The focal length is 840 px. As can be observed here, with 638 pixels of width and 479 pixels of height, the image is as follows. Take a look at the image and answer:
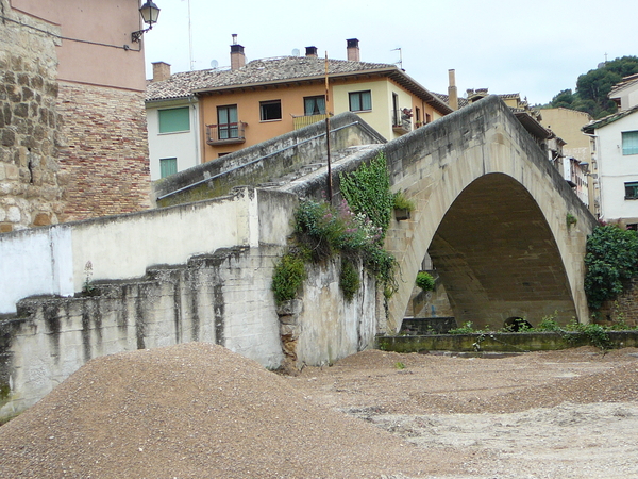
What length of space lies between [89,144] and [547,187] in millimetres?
13651

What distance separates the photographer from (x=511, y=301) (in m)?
25.0

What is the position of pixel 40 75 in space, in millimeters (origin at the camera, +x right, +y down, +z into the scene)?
(-3566, -2107, 10789)

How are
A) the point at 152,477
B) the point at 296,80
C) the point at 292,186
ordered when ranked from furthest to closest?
the point at 296,80
the point at 292,186
the point at 152,477

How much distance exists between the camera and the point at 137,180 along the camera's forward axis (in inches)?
479

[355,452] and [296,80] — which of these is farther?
[296,80]

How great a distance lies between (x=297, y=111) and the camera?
108 feet

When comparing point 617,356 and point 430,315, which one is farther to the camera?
point 430,315

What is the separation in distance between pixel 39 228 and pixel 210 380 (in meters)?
2.87

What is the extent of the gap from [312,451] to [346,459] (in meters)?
0.21

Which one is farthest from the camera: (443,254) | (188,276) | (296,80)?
(296,80)

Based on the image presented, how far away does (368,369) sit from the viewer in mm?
9906

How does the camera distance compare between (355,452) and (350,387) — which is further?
(350,387)

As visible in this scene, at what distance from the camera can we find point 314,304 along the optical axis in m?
9.95

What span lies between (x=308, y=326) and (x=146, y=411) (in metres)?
4.73

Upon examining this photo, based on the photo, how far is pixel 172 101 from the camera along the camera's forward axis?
33812 mm

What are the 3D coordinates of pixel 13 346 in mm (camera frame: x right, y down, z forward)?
(-2416, 845, 6648)

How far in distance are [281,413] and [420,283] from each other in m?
22.7

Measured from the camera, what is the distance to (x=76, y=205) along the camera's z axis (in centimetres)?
1124

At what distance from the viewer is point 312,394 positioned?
785cm

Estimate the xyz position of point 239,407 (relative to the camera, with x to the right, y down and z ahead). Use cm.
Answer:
(-51, 108, 542)

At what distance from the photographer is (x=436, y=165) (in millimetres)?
15148

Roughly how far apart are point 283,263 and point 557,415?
12.7 feet
